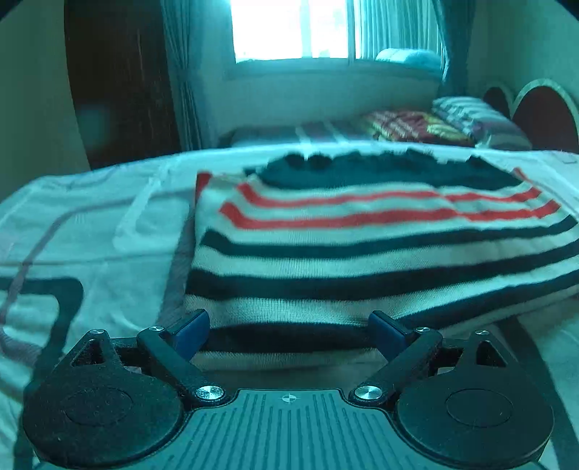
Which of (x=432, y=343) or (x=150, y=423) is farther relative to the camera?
(x=432, y=343)

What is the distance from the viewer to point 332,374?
0.144 metres

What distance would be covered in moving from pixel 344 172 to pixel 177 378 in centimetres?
29.0

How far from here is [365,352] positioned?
0.144m

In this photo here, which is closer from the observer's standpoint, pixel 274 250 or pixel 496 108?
pixel 274 250

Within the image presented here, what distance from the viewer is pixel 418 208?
22.3 cm

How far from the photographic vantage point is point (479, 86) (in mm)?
1413

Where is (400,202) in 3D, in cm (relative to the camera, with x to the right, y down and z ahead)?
(10.2, -4.6, 23.1)

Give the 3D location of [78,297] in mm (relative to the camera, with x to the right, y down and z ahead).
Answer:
(-187, 40, 184)

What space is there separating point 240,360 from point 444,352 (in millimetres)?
104

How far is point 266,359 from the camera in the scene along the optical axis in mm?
140

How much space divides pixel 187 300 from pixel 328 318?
8.8cm

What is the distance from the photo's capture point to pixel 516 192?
0.269 meters

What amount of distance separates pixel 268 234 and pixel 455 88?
2.170 metres

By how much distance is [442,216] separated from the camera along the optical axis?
8.33 inches

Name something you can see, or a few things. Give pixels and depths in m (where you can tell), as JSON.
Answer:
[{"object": "dark door", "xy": [119, 79], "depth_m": 1.241}, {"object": "folded striped sweater", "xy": [362, 253], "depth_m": 0.189}, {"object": "bed sheet", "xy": [90, 235], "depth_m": 0.258}, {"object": "window", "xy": [293, 28]}, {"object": "patterned blanket", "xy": [409, 126], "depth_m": 1.183}]

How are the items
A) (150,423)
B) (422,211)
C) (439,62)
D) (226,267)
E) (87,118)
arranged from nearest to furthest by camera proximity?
1. (150,423)
2. (226,267)
3. (422,211)
4. (87,118)
5. (439,62)

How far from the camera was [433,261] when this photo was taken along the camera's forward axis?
17.5 centimetres
